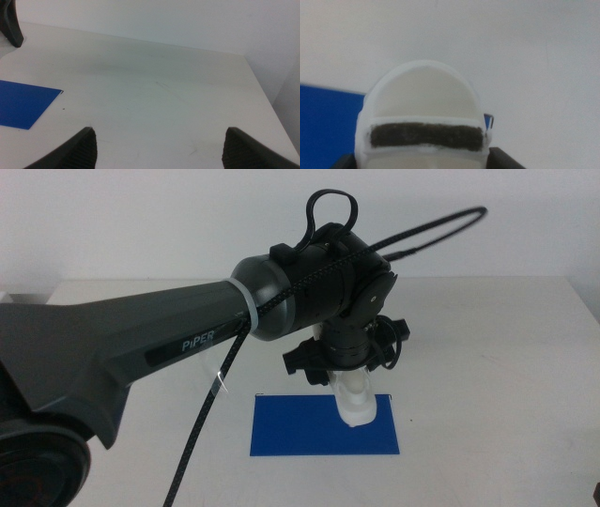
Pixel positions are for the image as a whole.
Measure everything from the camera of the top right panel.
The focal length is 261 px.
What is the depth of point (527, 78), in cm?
24.0
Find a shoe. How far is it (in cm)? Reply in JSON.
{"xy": [424, 144], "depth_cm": 8.7}
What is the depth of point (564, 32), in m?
0.249
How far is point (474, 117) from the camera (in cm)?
22.4
